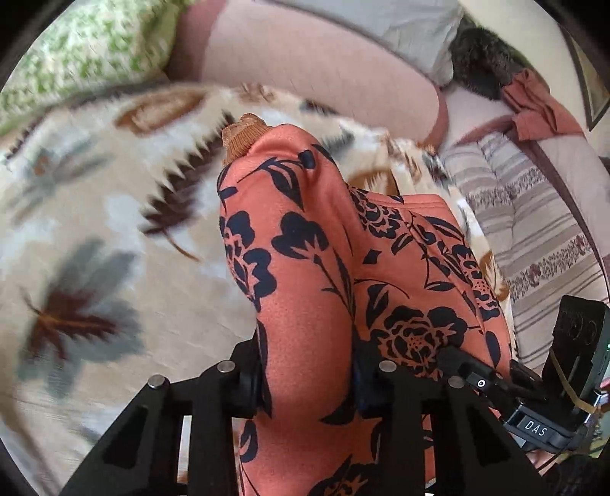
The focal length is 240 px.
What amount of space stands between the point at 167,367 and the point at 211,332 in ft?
0.157

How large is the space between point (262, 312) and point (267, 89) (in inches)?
18.56

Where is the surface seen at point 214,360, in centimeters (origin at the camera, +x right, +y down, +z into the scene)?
(-7.0, 7.6, 16.2)

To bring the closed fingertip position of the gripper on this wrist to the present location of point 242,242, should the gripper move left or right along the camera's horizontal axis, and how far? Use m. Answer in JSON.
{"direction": "left", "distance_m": 0.028}

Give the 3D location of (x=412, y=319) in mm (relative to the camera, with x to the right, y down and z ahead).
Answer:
(76, 39, 148)

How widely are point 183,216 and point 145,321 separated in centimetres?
10.7

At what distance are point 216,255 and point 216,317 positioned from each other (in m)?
0.057

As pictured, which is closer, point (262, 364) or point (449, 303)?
point (262, 364)

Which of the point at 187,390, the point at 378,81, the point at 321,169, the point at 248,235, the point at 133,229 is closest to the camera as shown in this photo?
the point at 187,390

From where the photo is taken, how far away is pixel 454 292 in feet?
0.516

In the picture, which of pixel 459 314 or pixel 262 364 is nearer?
pixel 262 364

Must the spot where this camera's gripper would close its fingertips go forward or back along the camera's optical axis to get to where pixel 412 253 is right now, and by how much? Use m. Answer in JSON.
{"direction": "forward", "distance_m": 0.045}

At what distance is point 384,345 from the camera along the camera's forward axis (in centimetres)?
13.8

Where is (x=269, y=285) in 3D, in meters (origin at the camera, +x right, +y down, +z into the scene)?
(-0.014, 0.009, 0.093)

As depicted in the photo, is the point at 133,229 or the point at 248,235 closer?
the point at 248,235

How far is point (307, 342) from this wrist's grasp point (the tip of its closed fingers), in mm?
47

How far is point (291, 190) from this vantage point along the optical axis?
0.115 m

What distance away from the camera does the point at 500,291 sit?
0.382 meters

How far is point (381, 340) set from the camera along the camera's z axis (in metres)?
0.139

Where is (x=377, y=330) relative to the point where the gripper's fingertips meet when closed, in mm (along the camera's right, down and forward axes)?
(48, 9, 12)

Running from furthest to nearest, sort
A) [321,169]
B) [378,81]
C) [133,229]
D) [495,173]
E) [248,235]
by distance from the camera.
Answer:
[495,173] > [378,81] > [133,229] > [321,169] > [248,235]

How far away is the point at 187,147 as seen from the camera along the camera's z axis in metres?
0.240

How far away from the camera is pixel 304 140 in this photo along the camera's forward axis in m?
0.128

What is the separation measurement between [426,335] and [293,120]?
0.378 m

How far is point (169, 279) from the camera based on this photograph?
174 millimetres

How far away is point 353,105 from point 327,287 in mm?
534

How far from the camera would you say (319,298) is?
0.093m
